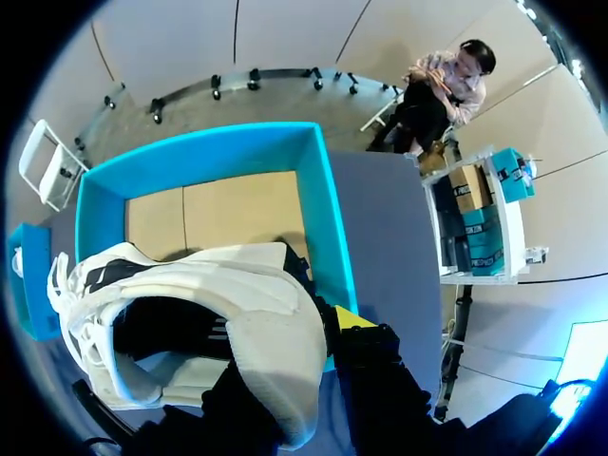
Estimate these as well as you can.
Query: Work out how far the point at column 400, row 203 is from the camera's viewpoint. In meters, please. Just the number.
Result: 0.422
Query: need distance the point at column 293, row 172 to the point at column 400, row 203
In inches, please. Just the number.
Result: 9.7
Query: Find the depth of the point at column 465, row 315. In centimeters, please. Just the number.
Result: 136.0
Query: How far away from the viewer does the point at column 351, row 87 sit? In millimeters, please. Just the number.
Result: 1437
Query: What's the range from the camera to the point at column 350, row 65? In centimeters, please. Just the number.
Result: 126.2
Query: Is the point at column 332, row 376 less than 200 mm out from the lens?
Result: No.
